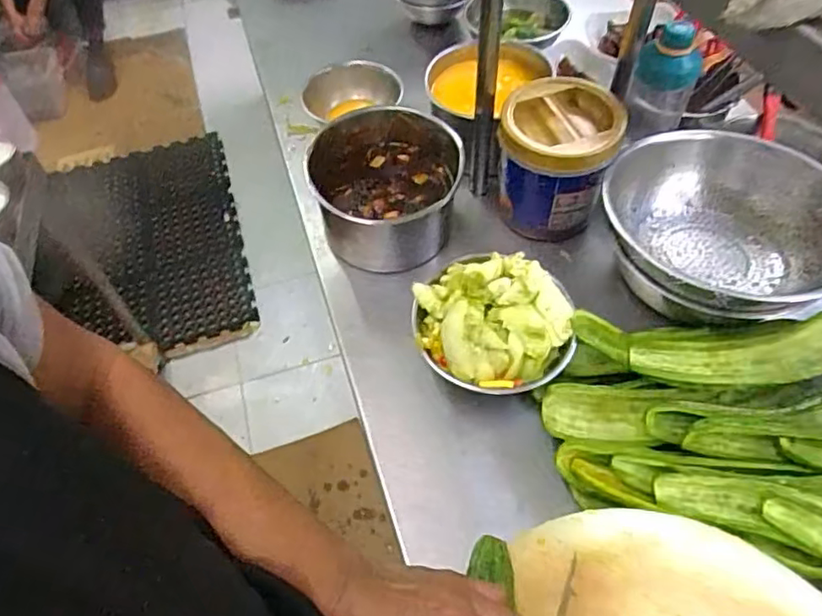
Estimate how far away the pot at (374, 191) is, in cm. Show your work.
Edges: (384, 106), (384, 274)
Real size ≈ 22.5 cm
Apparent size = 274 - 106 = 168 px
Focal length ≈ 600 px
Distance from the camera = focal length × real size / apparent size = 600 × 22.5 / 168 = 80.4 cm
